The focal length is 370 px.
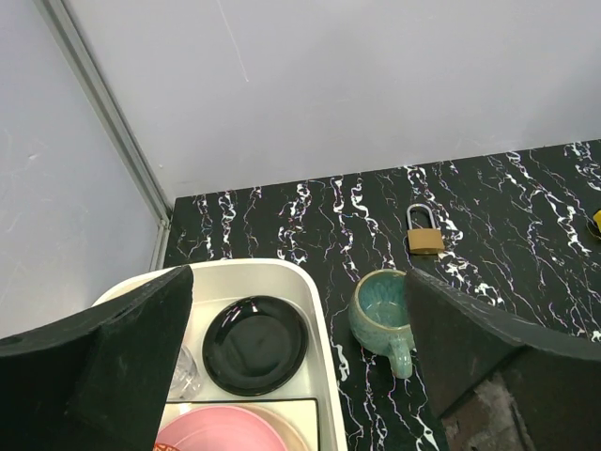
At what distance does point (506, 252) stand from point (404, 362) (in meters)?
0.306

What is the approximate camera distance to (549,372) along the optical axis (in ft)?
0.204

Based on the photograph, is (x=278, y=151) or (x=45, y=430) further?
(x=278, y=151)

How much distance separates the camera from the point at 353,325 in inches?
19.28

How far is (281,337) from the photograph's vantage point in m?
0.529

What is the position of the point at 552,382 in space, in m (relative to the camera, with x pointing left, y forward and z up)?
(-0.043, 0.062, -0.026)

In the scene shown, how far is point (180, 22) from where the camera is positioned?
0.531m

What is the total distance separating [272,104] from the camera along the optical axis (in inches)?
25.39

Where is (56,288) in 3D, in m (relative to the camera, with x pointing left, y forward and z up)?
(0.304, 0.450, -0.074)

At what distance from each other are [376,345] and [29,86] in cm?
53.7

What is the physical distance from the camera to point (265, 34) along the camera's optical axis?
557 mm

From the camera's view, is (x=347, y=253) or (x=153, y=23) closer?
(x=153, y=23)

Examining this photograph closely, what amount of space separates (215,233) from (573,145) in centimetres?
77.3

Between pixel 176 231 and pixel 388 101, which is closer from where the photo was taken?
pixel 388 101

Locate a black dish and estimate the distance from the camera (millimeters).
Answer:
(255,345), 526 millimeters

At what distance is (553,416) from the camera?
0.205 feet

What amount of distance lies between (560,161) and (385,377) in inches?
23.44

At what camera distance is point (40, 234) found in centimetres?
43.4
